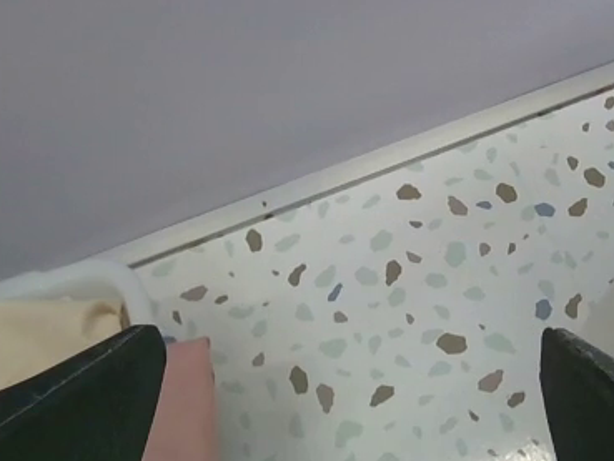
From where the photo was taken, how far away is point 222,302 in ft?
1.663

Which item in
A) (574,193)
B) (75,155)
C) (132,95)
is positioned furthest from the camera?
(574,193)

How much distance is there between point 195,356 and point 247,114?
0.619ft

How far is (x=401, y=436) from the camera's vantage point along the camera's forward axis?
438 mm

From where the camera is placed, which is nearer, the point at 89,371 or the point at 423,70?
the point at 89,371

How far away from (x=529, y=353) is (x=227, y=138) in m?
0.270

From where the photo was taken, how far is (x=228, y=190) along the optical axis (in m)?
0.550

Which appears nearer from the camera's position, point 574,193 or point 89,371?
point 89,371

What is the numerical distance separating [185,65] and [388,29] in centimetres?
13.8

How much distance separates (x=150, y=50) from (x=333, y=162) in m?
0.197

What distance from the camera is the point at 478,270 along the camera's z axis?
0.477m

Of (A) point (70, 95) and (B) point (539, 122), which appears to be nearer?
(A) point (70, 95)

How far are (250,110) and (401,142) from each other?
13.8 cm

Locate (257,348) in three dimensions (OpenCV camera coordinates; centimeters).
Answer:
(-3.6, 8.7, 48.5)

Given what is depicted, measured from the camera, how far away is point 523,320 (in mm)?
454

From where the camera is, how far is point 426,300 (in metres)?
0.475

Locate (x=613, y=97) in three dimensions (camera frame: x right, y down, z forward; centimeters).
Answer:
(25.6, -11.2, 51.6)

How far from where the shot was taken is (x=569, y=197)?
0.486 meters

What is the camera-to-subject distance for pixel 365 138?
54.1 cm

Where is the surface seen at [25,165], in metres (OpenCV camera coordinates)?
(-0.183, -0.043, 0.448)

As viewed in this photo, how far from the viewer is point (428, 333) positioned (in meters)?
0.464

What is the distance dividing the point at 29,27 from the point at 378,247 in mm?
274

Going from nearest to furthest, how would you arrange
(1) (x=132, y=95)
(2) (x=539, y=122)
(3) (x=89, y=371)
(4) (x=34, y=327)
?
1. (3) (x=89, y=371)
2. (4) (x=34, y=327)
3. (1) (x=132, y=95)
4. (2) (x=539, y=122)
